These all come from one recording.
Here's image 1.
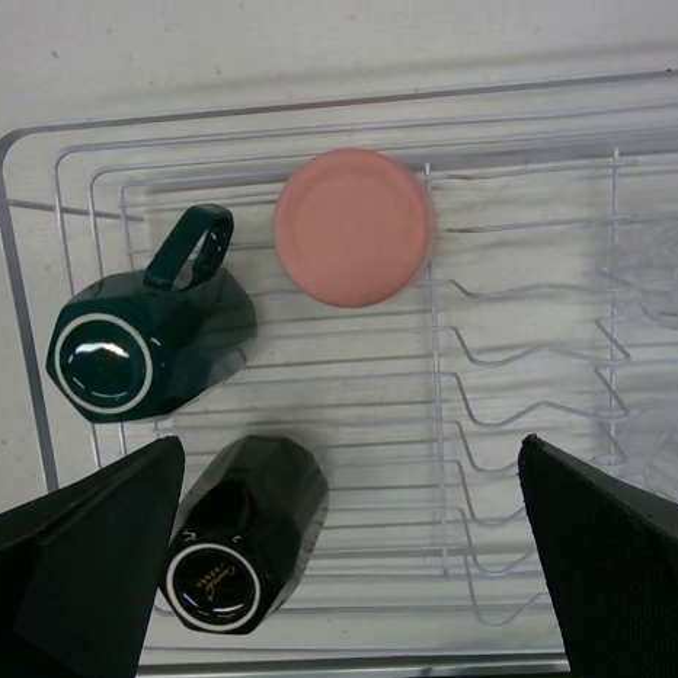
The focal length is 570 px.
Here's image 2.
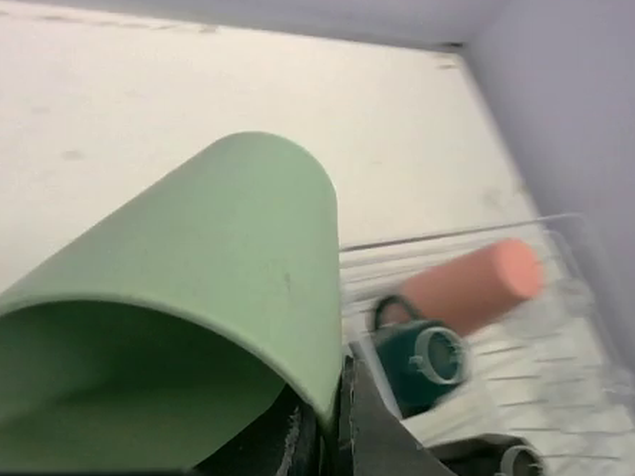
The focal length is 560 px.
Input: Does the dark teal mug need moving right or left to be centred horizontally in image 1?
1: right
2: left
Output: 1
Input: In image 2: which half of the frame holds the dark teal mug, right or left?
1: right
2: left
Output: 1
